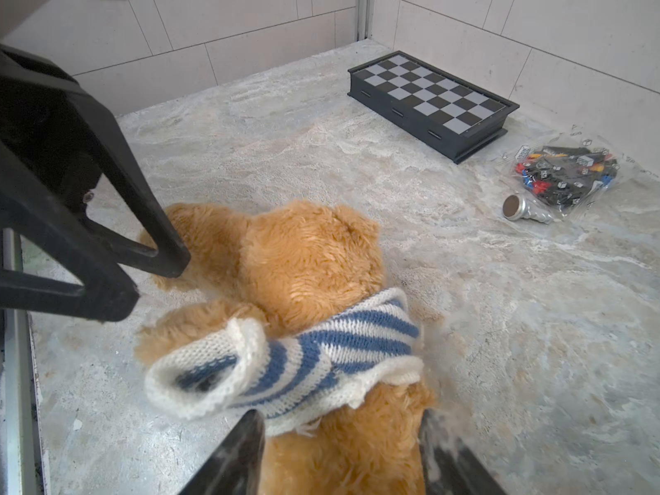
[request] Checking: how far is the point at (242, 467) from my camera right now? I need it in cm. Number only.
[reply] 7.0
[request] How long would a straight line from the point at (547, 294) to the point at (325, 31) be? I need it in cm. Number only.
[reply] 70.4
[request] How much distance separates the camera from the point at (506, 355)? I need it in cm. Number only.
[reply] 23.9
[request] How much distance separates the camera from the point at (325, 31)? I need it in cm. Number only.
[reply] 69.0
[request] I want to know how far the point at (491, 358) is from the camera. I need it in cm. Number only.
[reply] 23.8
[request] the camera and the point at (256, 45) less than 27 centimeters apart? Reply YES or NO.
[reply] NO
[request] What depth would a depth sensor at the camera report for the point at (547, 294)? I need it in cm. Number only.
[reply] 27.3
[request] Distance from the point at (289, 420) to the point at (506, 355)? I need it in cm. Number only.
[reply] 21.3
